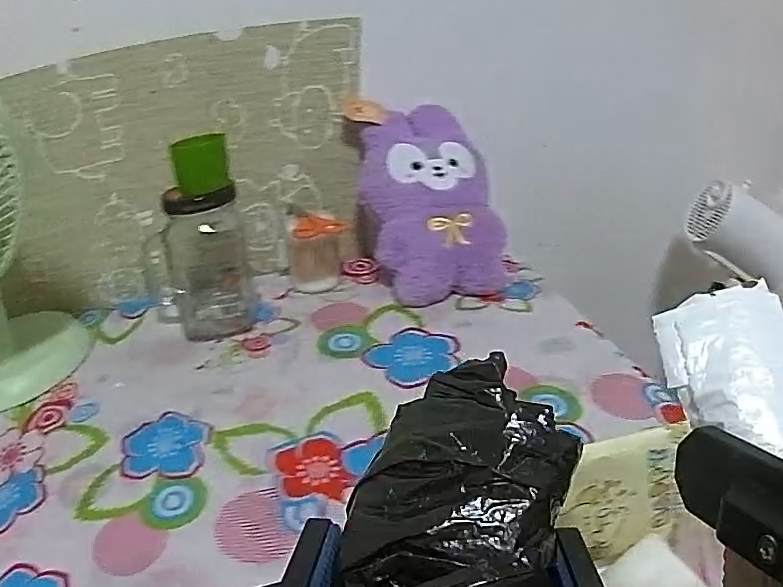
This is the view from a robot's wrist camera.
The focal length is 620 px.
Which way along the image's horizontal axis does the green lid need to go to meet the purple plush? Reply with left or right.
right

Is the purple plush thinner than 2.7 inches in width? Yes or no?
no

